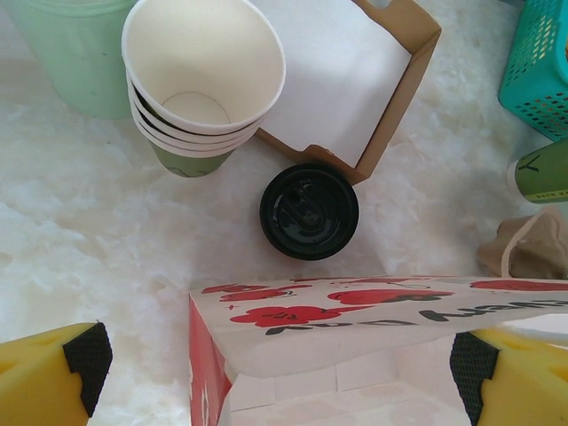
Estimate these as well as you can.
Question: Direction check: does moving the cardboard box @ [403, 18] to the black lid @ [308, 204] mean going left or right in the image?
A. right
B. left
Answer: B

Question: Will the fingertips stop short of the cardboard box @ [403, 18] if the gripper is pushed forward 6.2 in?
A. Yes
B. No
Answer: A

Question: The cardboard box @ [403, 18] remains still. In the picture, must the black lid @ [308, 204] travel down or up to get to it?
A. down
B. up
Answer: B

